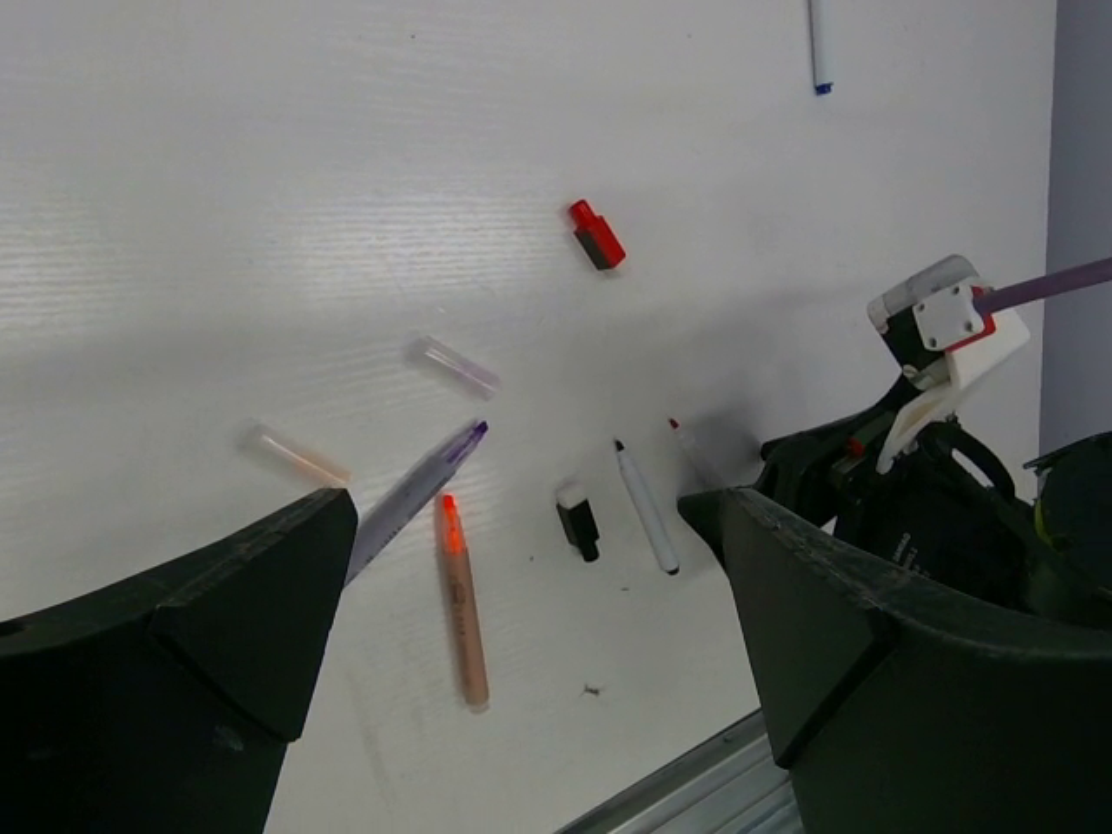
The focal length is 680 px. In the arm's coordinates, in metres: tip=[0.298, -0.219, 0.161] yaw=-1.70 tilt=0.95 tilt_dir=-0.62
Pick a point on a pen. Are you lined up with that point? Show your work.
Pen: at (638, 490)
Spot straight below the gripper: (343, 441)
Error right in the image ≈ 0.154 m
Error up in the image ≈ -0.036 m
Image right, in the arm's axes = (cos(yaw), sin(yaw)) = (cos(-1.70), sin(-1.70)) = (-0.129, -0.992)
Image up, in the arm's axes = (-sin(yaw), cos(yaw)) = (0.992, -0.129)
Move = error right × image right + error up × image up = 0.154 × (-0.129, -0.992) + (-0.036) × (0.992, -0.129) = (-0.056, -0.148) m
New position = tip + move = (0.298, -0.219) + (-0.056, -0.148) = (0.242, -0.367) m
Distance to move = √((-0.056)² + (-0.148)²) = 0.158 m
Lined up (within 0.02 m)? 0.158 ≥ 0.02, so no
